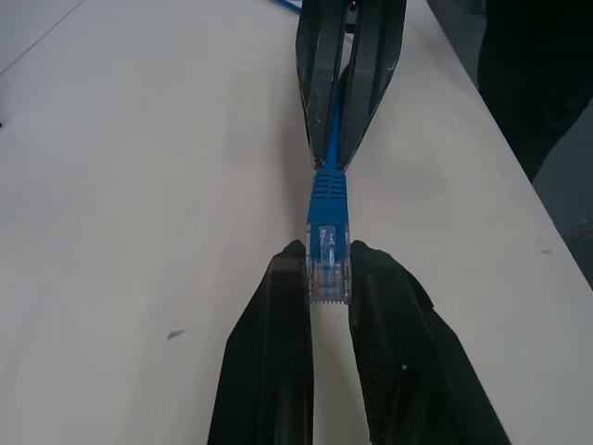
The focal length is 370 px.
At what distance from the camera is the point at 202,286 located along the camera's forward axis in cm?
15.9

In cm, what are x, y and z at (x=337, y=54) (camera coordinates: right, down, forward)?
(1.3, -5.4, 11.4)

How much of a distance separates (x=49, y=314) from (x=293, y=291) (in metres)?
0.138

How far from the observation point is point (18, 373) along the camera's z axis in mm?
140

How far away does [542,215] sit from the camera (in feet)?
0.577

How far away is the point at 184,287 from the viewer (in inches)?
6.26

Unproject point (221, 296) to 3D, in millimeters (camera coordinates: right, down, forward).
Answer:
(-32, 31, 155)

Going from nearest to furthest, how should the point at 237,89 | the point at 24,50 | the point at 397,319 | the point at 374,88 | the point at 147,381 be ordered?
the point at 397,319 < the point at 374,88 < the point at 147,381 < the point at 237,89 < the point at 24,50

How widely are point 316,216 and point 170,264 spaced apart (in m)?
0.096

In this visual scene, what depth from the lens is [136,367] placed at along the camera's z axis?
138 millimetres

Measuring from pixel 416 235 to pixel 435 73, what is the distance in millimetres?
154

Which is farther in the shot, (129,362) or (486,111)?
(486,111)

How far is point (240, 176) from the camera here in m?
0.203

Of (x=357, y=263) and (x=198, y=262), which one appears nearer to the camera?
(x=357, y=263)

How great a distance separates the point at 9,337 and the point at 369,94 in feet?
0.563

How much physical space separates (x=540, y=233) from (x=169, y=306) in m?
0.172

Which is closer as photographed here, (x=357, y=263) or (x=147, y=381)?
(x=357, y=263)

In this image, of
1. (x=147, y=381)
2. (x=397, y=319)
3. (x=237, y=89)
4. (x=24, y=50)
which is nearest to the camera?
(x=397, y=319)

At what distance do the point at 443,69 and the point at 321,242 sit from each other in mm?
232

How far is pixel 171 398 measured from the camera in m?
0.130

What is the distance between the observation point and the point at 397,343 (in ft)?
0.207

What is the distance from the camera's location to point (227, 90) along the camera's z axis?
0.862 ft

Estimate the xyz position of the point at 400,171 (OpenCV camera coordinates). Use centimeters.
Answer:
(5.6, -2.8, 19.7)
